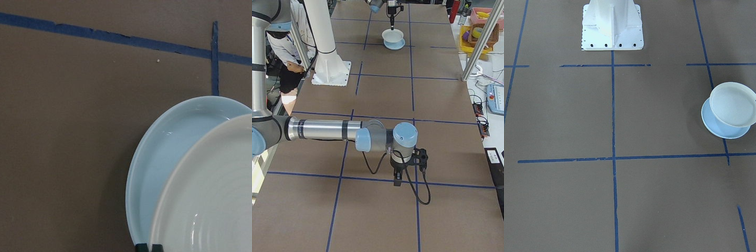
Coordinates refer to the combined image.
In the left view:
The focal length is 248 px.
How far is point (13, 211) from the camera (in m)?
0.189
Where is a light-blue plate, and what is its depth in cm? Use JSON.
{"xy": [166, 157], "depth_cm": 22.5}
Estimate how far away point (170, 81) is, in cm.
24.3
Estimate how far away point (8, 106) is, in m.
0.193
